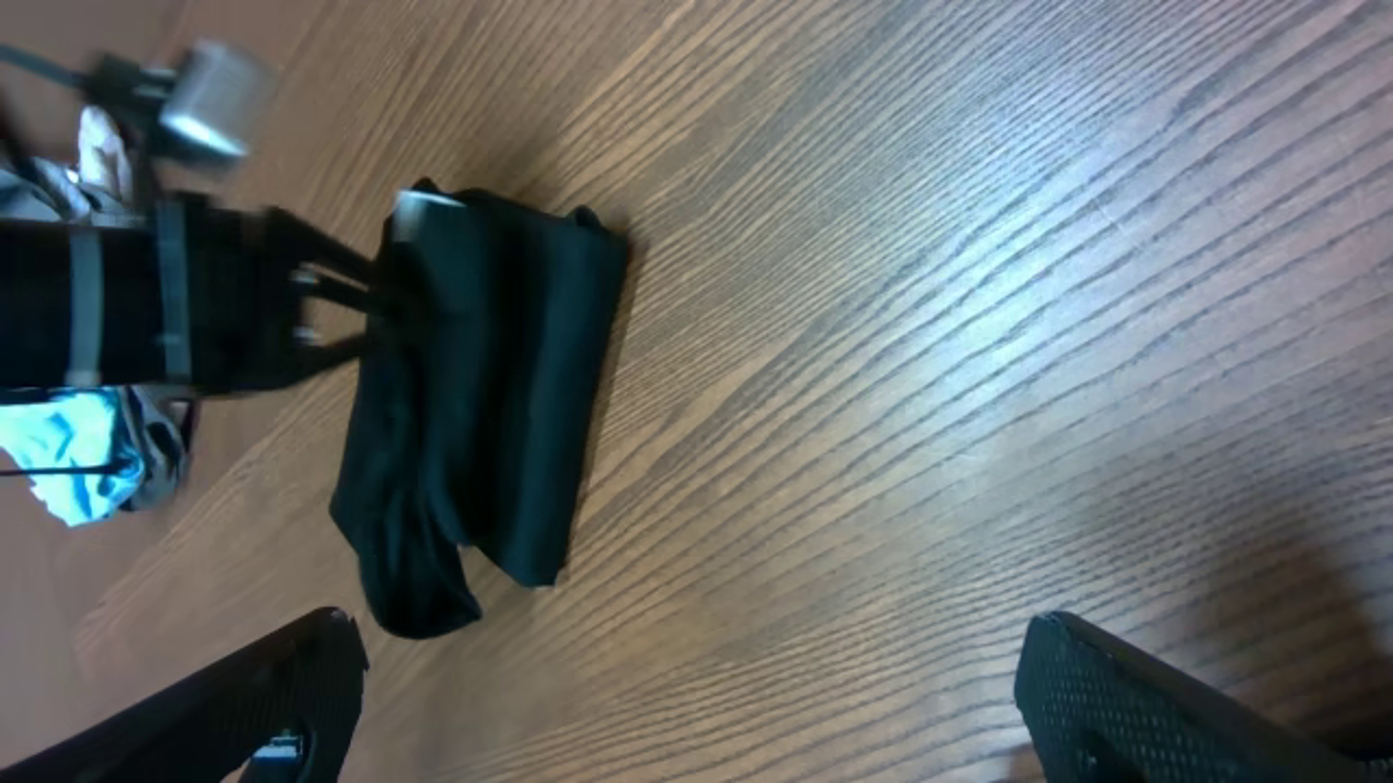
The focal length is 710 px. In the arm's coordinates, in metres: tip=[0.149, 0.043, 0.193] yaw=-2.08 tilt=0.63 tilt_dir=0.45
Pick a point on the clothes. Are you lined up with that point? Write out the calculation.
Clothes: at (490, 392)
Going straight down, the gripper lands at: (969, 444)
Gap right in the picture ≈ -0.241 m
Gap up in the picture ≈ 0.009 m
Picture right, in the arm's axes = (cos(yaw), sin(yaw)) = (cos(-2.08), sin(-2.08)) = (-0.487, -0.873)
Picture up, in the arm's axes = (-sin(yaw), cos(yaw)) = (0.873, -0.487)
Move = gap right × picture right + gap up × picture up = -0.241 × (-0.487, -0.873) + 0.009 × (0.873, -0.487) = (0.125, 0.206) m
New position = tip + move = (0.149, 0.043) + (0.125, 0.206) = (0.274, 0.249) m
Length of the move = √(0.125² + 0.206²) = 0.241 m
Lined up (within 0.02 m)? 0.241 ≥ 0.02, so no
